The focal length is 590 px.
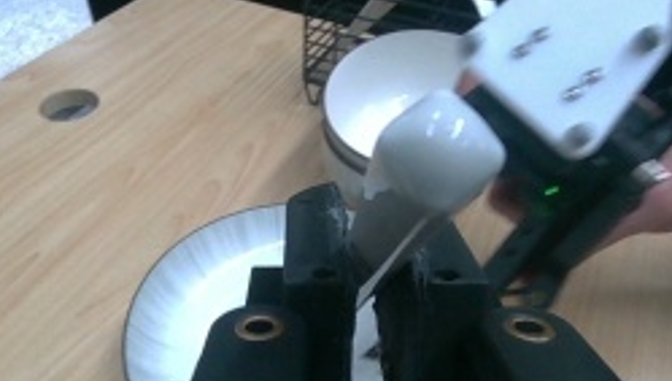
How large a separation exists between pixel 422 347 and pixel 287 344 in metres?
0.019

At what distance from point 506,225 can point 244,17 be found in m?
0.372

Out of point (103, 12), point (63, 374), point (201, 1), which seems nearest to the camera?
point (63, 374)

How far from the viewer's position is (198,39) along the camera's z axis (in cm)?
59.1

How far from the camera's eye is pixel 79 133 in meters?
0.466

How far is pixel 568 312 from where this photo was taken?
0.358 meters

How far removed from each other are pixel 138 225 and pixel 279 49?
26.0 centimetres

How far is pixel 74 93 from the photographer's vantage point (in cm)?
50.9

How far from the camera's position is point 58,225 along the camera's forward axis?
390mm

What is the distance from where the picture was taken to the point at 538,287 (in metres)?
0.230

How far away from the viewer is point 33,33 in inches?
72.69

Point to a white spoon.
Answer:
(427, 158)

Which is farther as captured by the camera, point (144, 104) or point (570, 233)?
point (144, 104)

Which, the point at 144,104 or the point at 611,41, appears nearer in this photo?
the point at 611,41

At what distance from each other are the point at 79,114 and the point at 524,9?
1.318 feet

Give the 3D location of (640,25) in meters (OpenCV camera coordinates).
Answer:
(0.092, -0.050, 0.184)

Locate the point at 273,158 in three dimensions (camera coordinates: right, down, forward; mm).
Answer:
(-49, -25, 456)

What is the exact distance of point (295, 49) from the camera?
584 millimetres
